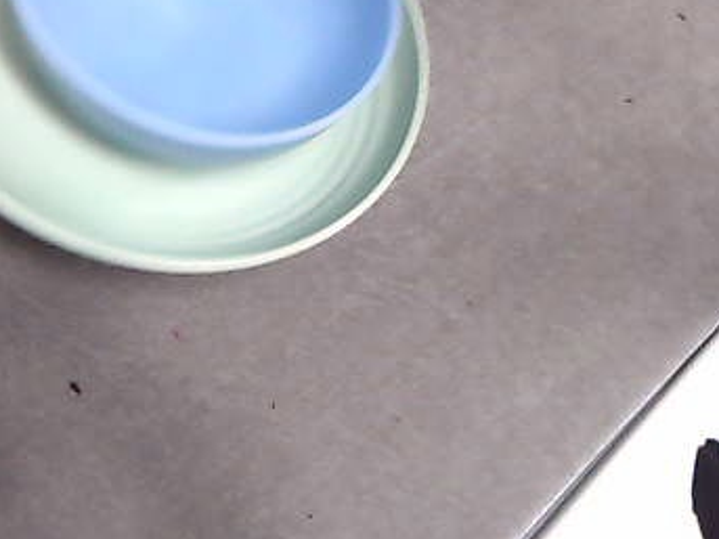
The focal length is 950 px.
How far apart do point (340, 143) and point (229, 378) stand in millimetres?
115

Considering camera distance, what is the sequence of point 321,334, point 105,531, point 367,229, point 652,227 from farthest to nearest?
point 652,227, point 367,229, point 321,334, point 105,531

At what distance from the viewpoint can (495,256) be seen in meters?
0.43

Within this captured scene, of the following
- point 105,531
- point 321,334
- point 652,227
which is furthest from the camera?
point 652,227

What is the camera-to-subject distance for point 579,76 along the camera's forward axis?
0.50 meters

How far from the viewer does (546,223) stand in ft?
1.47

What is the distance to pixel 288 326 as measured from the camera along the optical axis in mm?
387

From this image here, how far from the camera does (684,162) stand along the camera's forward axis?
48.9 cm

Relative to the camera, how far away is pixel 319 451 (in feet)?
1.20

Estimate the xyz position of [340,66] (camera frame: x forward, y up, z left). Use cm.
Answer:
(39.9, 8.6, 0.8)

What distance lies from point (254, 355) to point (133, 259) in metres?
0.06

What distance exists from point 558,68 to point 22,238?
283mm

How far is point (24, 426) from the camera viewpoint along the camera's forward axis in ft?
1.12

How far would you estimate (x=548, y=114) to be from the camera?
480mm

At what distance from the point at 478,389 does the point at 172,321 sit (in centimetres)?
12.9

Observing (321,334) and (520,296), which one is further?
(520,296)

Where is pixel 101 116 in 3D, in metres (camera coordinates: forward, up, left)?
(0.359, 0.058, 0.098)

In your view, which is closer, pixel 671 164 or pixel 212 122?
pixel 212 122

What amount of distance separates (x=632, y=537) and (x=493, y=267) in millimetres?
126

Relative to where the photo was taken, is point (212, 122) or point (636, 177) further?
point (636, 177)

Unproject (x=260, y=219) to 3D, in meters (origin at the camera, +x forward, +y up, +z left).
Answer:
(0.387, 0.021, 0.040)

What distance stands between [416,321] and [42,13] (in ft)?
0.64

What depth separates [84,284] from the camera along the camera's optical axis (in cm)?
37.1
